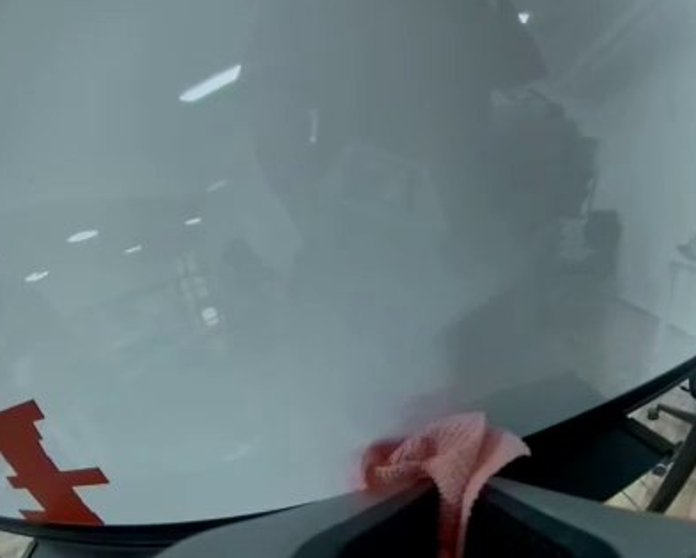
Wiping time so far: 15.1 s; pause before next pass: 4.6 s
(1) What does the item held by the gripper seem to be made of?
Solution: It seems to be made of a soft, textured fabric.
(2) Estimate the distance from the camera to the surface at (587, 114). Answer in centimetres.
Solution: Approximately 8.2 centimeters.
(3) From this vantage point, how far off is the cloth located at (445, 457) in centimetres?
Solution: Somewhere near 8.1 centimeters.
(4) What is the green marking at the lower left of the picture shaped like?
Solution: The marking is orange-red rather than green, and it has a jagged, angular shape with an arm sticking out to the side.
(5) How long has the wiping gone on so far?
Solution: The wiping has gone on for 15.1 s so far.
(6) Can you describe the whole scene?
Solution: A gripper holds a pink cloth against a large, glossy, pale grey surface with a dark edge. The surface reflects lights and parts of the room, and an orange-red shape sits on it at the lower left. Part of a wheeled chair base can be seen on the floor at the lower right.
